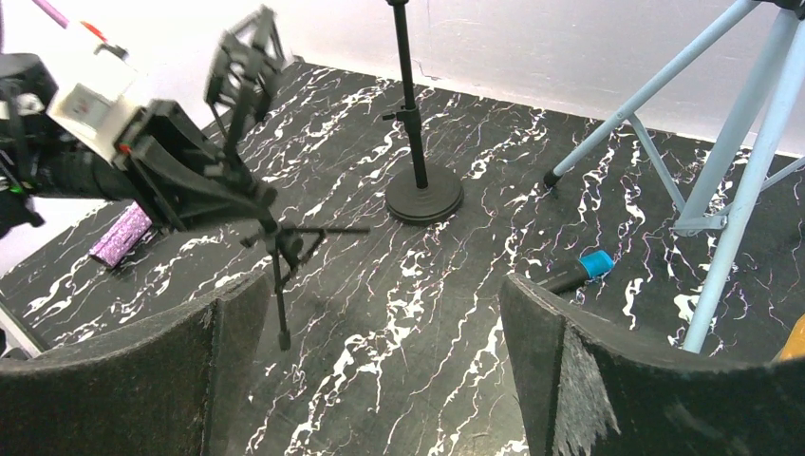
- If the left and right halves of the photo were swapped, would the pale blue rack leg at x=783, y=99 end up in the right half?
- No.
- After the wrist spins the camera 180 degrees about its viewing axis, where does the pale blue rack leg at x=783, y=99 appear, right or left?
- Left.
